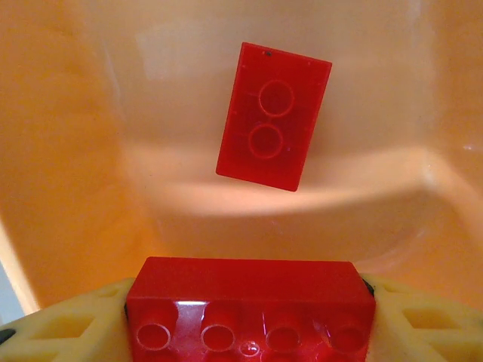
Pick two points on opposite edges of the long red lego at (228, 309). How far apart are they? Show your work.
True size ≈ 6.0 cm
Opposite edges: (127, 309), (374, 309)
Apparent size = 374 − 127 = 247 px
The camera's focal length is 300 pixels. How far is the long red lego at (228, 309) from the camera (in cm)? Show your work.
Depth = focal length × true size / apparent size = 300 × 6.0 / 247 = 7.3 cm
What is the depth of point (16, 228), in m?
0.081
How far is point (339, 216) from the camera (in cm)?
13.8
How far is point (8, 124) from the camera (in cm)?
8.4
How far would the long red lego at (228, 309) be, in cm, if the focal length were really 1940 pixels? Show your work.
Depth = focal length × true size / apparent size = 1940 × 6.0 / 247 = 47.1 cm
